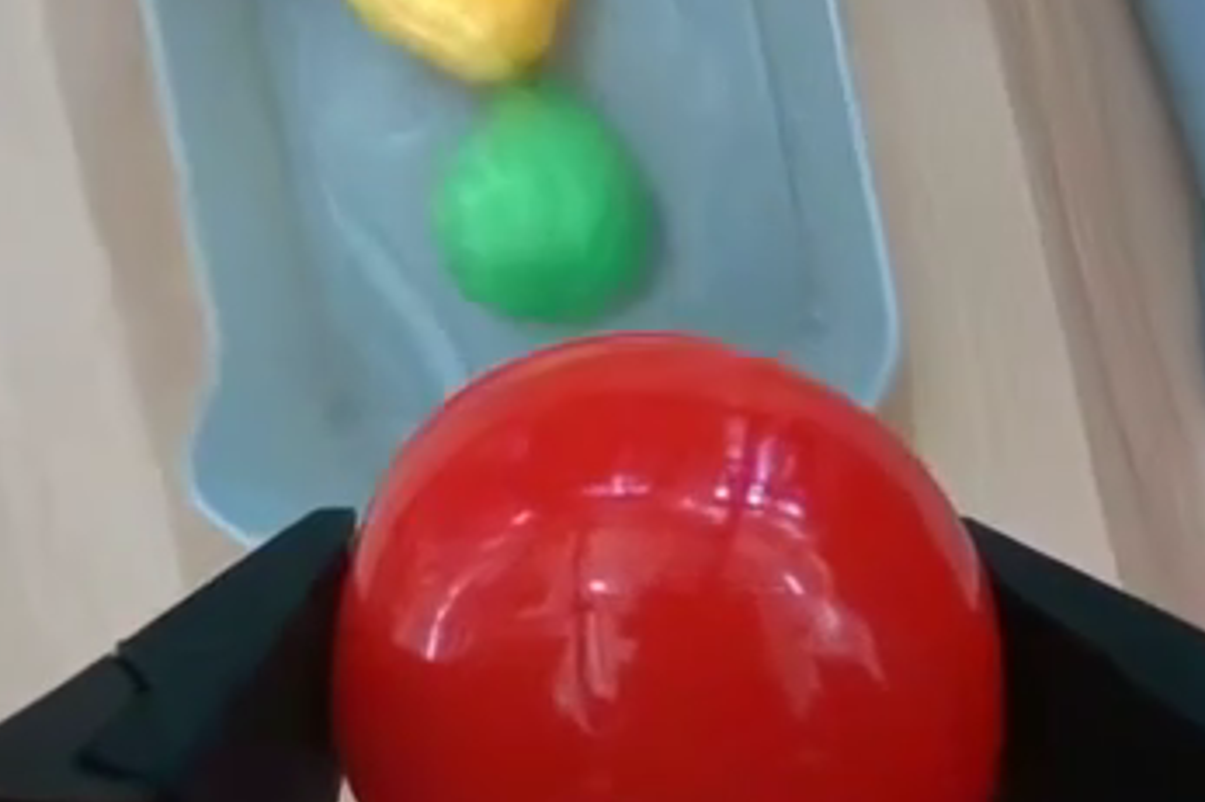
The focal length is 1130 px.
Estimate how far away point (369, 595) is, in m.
0.084
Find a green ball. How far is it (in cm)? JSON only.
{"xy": [539, 206], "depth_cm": 23.7}
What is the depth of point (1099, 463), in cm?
26.7
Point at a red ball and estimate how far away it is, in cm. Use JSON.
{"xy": [658, 657], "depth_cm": 7.3}
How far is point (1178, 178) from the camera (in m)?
0.261
